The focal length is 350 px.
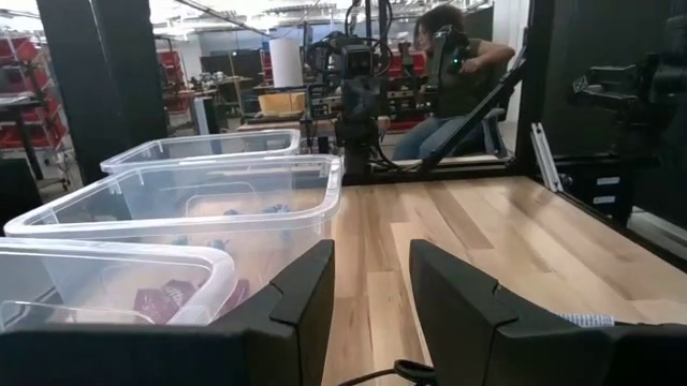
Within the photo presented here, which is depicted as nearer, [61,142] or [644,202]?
[644,202]

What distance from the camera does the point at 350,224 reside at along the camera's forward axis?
0.59m

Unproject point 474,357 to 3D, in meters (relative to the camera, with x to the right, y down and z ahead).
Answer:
(0.025, 0.031, 0.066)

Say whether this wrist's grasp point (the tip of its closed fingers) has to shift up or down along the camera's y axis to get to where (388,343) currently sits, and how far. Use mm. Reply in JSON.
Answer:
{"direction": "down", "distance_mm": 122}

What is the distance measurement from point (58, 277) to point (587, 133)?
0.94 meters

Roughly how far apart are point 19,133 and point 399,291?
4.95m

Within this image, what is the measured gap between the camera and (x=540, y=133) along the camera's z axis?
712 mm

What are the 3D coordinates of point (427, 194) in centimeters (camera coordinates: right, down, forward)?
(16.3, -0.3, 69.6)

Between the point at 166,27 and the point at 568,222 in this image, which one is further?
the point at 166,27

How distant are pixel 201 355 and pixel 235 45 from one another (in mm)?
5259

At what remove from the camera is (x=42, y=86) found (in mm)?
3966

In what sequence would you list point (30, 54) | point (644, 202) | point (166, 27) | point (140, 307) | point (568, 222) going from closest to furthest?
1. point (140, 307)
2. point (568, 222)
3. point (644, 202)
4. point (30, 54)
5. point (166, 27)

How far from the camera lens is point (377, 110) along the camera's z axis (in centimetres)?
55.2

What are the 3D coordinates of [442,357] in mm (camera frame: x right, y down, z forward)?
(23, 38, 81)

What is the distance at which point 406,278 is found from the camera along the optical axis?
1.412 feet

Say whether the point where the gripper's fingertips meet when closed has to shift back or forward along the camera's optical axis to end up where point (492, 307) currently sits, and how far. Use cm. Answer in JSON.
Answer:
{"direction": "back", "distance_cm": 4.5}

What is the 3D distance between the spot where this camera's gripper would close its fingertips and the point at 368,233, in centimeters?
44.6

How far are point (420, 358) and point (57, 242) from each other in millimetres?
294

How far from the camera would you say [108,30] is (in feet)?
8.60

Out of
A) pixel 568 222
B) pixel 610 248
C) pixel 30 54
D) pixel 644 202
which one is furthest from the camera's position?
pixel 30 54

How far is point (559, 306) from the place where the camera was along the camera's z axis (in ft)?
1.18

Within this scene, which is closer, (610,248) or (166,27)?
(610,248)

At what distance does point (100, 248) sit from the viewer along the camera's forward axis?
0.21 m

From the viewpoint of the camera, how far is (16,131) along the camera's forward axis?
3743mm

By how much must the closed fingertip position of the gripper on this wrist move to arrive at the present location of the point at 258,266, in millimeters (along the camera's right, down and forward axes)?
(-74, 32, 145)

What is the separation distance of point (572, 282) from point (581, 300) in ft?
0.11

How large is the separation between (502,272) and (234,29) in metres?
5.04
